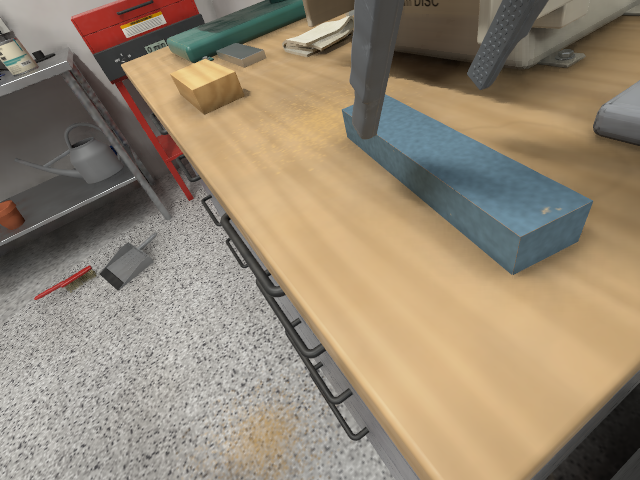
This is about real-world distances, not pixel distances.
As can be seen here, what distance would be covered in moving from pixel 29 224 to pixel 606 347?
2.27 meters

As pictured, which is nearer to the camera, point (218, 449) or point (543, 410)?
point (543, 410)

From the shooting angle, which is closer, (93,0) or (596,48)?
(596,48)

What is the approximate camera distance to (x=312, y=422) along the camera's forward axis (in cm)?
102.4

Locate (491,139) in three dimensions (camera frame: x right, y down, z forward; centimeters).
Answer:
(14.5, -8.5, 28.7)

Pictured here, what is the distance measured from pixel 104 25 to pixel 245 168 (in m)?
1.73

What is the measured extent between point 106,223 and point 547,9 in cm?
249.4

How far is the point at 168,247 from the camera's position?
185.4 centimetres

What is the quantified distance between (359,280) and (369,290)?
0.034 feet

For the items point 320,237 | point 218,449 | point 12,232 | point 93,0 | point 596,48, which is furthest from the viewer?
point 93,0

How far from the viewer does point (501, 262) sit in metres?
0.19

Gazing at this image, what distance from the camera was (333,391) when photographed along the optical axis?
3.529 ft

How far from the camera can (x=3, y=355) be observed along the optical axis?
61.41 inches

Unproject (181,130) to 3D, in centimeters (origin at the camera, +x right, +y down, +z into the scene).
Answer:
(-19.9, -15.7, 48.8)

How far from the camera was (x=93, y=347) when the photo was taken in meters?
1.46

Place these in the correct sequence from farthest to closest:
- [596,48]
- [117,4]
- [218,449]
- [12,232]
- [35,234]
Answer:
[35,234], [12,232], [117,4], [218,449], [596,48]

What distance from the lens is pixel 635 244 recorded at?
185 millimetres

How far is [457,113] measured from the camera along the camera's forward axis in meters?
0.33

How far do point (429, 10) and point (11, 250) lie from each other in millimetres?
2876

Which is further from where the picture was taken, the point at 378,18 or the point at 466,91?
the point at 466,91

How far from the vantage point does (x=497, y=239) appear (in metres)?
0.19

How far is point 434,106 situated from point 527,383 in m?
0.29

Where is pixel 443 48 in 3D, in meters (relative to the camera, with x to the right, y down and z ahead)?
(0.155, -0.240, 0.426)
